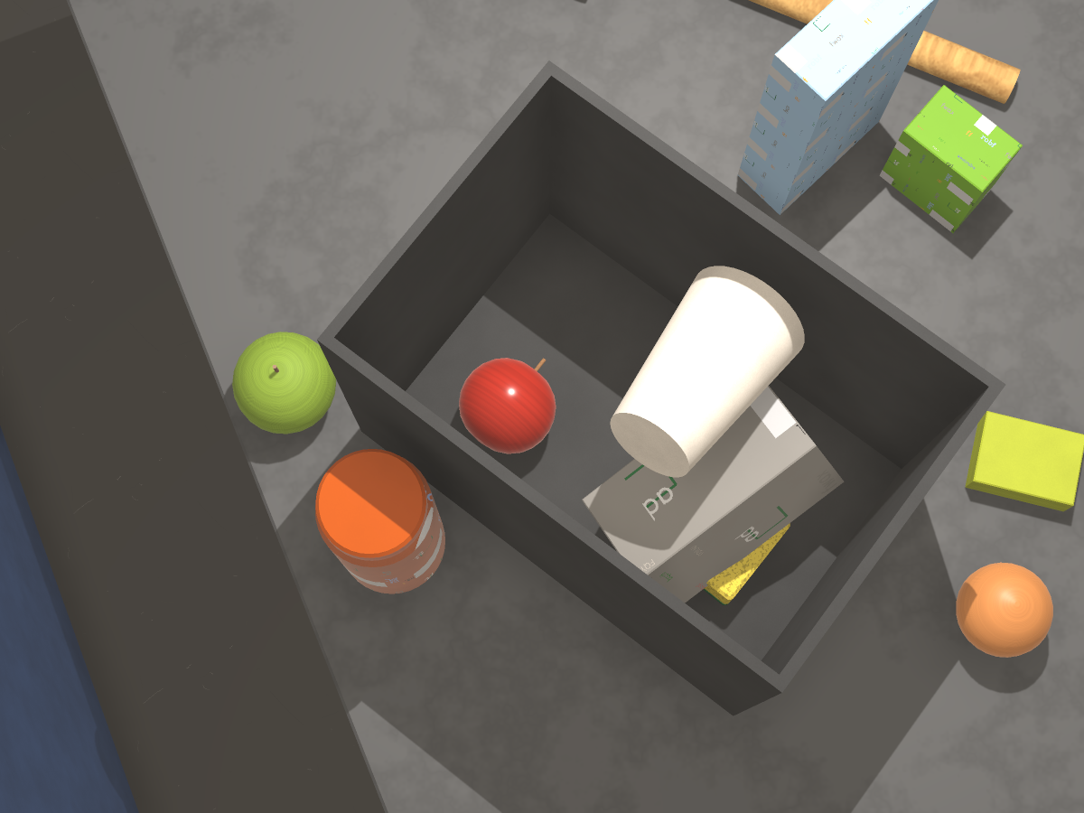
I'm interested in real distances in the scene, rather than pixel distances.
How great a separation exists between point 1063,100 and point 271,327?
56.1 centimetres

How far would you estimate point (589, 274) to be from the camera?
110.5cm

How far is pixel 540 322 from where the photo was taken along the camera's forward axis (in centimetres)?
109.8

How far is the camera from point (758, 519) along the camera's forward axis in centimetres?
99.3

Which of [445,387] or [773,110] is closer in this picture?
[773,110]

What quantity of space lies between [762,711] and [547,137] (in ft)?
1.248

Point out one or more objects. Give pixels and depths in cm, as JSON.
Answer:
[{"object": "box", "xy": [948, 158], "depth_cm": 104.4}]

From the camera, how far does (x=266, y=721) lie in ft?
5.355

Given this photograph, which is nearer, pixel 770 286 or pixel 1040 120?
pixel 770 286

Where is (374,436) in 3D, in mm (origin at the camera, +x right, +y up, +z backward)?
(-107, -19, -1060)

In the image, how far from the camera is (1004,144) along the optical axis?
3.432ft

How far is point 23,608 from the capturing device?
4.922ft

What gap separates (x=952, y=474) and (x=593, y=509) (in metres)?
0.250

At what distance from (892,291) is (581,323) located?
20.9cm

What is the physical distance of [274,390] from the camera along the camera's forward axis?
1.029 metres

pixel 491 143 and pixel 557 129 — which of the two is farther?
pixel 557 129

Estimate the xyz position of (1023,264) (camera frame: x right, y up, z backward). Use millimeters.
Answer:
(323, 95, -1110)

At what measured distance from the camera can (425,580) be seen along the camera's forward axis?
1.048 metres
